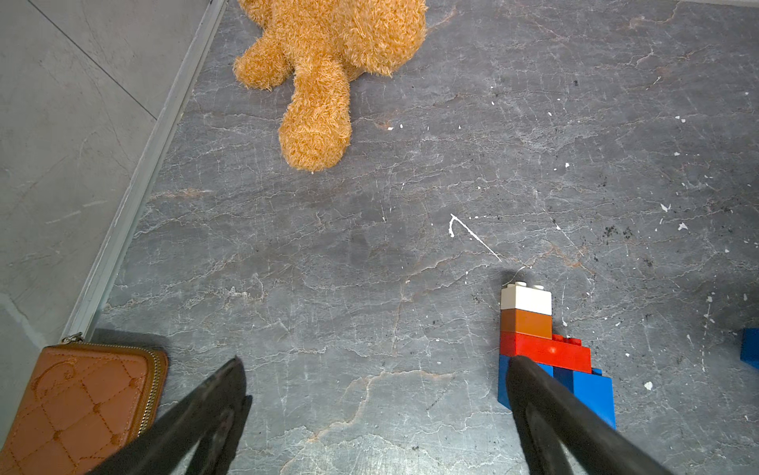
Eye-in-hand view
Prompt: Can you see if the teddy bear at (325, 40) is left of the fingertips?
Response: Yep

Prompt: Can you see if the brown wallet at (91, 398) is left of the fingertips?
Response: Yep

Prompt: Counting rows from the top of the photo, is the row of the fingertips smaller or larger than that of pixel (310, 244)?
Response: Larger

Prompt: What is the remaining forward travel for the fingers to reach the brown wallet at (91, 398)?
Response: Approx. 0.072m

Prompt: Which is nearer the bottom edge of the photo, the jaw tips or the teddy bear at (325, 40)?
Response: The jaw tips

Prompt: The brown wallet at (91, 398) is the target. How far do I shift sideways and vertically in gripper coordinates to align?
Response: 0.235m to the left; 0.126m down

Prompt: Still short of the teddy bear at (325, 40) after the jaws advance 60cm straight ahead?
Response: Nope

